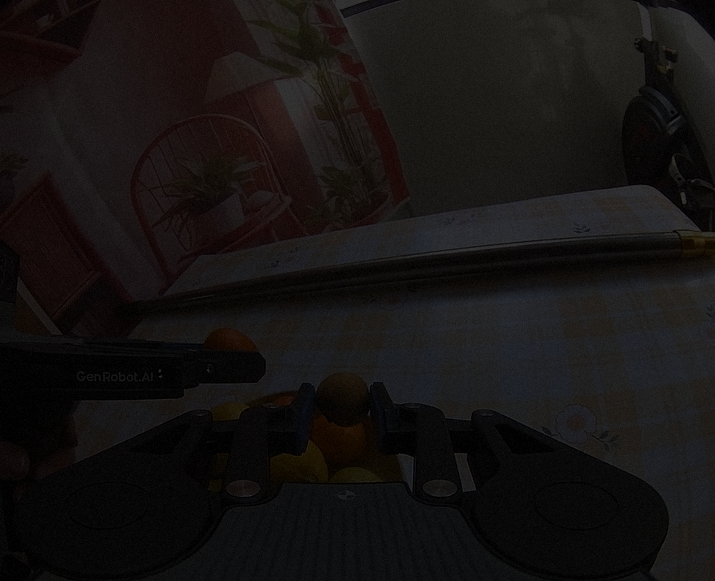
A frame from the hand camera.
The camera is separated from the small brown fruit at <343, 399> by 13.1 centimeters.
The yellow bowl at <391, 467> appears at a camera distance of 18.5 centimeters.
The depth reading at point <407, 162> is 127.4 centimeters.
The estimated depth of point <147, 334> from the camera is 51.7 centimeters.
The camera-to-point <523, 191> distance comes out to 121.1 centimeters.
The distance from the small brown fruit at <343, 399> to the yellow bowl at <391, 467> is 8.5 centimeters.
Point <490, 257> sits 30.3 centimeters from the camera.
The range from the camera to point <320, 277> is 39.0 centimeters.
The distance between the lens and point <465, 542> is 4.2 centimeters.
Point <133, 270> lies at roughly 70.5 centimeters from the camera.
